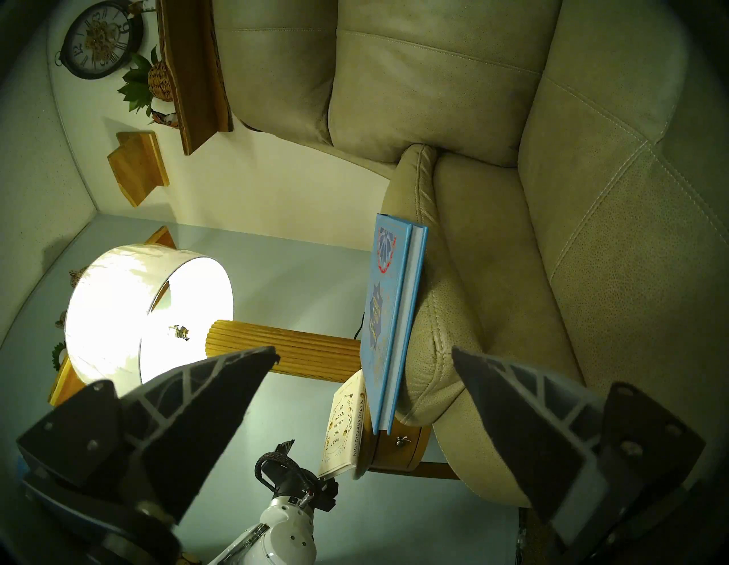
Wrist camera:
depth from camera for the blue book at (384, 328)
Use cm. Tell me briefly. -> In camera coordinates, the blue book at (384, 328) has a depth of 26.5 centimeters.
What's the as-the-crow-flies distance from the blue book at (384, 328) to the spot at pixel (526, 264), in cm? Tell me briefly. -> Between the blue book at (384, 328) and the spot at pixel (526, 264), the distance is 17.8 centimeters.
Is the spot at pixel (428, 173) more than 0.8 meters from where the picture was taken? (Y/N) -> N.
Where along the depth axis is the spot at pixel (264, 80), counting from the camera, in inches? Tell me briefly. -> From the lens, the spot at pixel (264, 80) is about 20.0 inches away.
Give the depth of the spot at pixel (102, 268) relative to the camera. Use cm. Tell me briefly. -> The distance between the lens and the spot at pixel (102, 268) is 58.3 centimeters.
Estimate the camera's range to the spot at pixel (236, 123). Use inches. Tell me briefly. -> From where the picture was taken, the spot at pixel (236, 123) is about 43.4 inches away.
